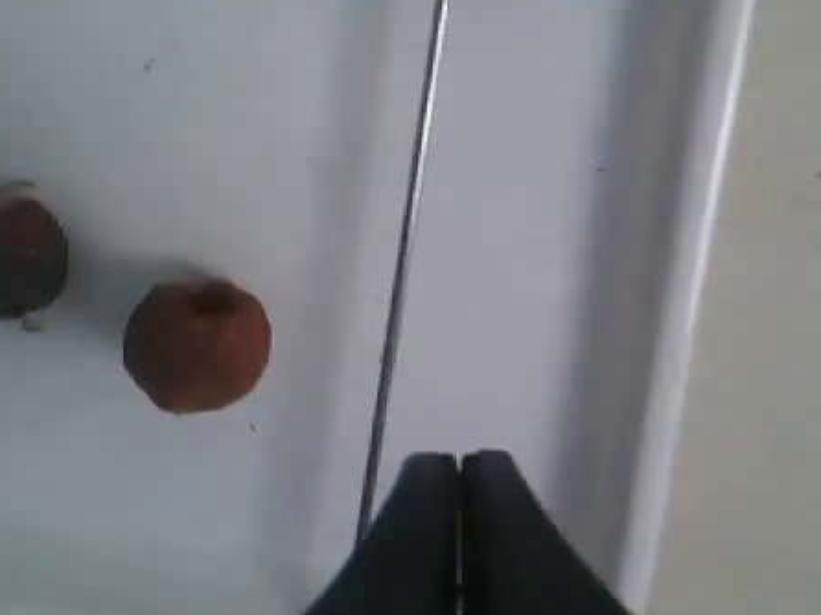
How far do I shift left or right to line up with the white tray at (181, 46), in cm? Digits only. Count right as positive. -4.9
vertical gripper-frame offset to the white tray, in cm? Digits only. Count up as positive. +5.4
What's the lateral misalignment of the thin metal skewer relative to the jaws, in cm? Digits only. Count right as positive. -1.4
